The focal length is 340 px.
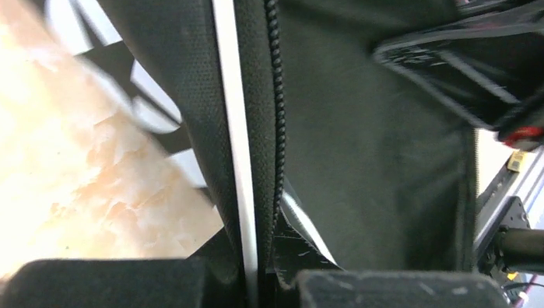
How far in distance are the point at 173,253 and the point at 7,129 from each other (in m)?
0.130

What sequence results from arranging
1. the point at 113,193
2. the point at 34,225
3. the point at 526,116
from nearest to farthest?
the point at 526,116, the point at 34,225, the point at 113,193

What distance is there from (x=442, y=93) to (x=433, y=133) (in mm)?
42

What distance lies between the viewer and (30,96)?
7.79 inches

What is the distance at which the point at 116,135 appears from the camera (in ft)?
0.735

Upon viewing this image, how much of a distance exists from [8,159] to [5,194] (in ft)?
0.065

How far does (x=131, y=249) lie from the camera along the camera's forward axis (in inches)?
8.73

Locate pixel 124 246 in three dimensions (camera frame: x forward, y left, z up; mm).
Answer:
(219, 99, -62)

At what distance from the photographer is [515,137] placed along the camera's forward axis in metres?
0.178

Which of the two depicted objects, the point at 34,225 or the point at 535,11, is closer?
the point at 535,11

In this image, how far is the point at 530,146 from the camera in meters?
0.177

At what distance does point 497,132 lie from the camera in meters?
0.186

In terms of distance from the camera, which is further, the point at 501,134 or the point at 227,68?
the point at 501,134

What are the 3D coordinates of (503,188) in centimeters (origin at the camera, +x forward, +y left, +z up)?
(55.8, -37.8, -5.7)

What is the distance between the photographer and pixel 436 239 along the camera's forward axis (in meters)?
0.263

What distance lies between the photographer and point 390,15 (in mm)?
195

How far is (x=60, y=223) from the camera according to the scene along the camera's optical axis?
0.199 m

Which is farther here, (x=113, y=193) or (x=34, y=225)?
(x=113, y=193)

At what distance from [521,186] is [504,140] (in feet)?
1.691

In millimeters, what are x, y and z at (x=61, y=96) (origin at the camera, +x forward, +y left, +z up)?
(208, 134, 37)

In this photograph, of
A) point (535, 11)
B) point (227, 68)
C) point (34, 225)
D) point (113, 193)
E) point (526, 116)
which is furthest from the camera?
point (113, 193)

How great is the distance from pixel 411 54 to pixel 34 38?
0.228 meters

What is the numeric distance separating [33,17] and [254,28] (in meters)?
0.204
